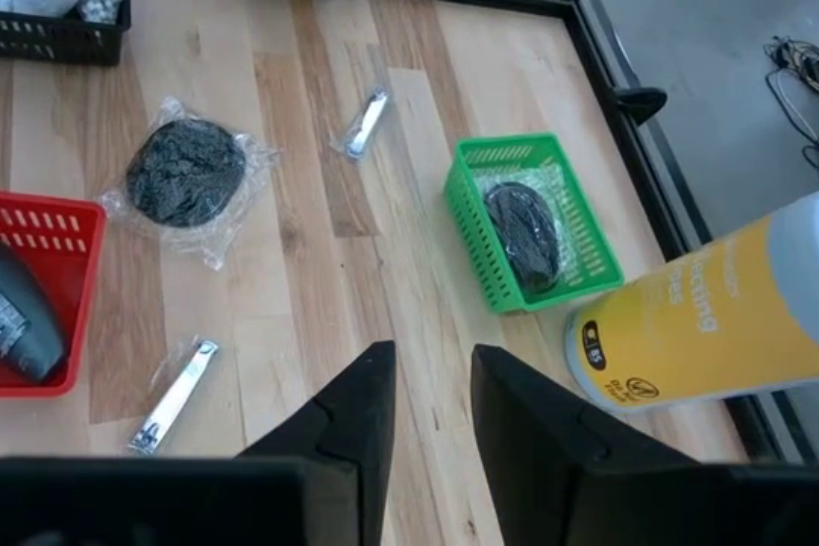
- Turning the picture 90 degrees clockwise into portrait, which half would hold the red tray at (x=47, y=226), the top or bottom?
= top
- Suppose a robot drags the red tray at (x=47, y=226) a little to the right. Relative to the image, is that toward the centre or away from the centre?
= toward the centre
